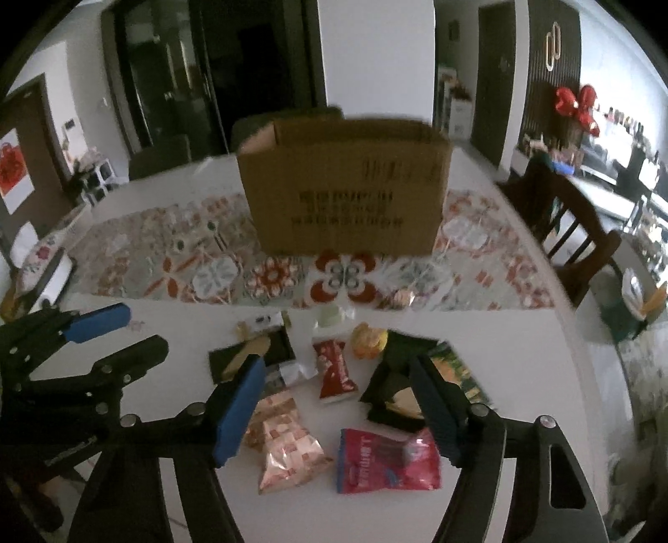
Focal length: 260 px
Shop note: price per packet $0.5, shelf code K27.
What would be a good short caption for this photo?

Robot grippers over wrapped snacks

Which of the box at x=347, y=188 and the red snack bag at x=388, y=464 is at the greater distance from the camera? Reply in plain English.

Between the red snack bag at x=388, y=464 and the box at x=347, y=188, the one that lies farther from the camera is the box.

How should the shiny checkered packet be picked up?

Gently, by an edge, without crushing it

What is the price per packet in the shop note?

$0.5

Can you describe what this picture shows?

Black gripper arms reach over a white table with assorted small packets, a patterned runner and a cardboard box, in a home with dark doors and a wooden chair in the background.

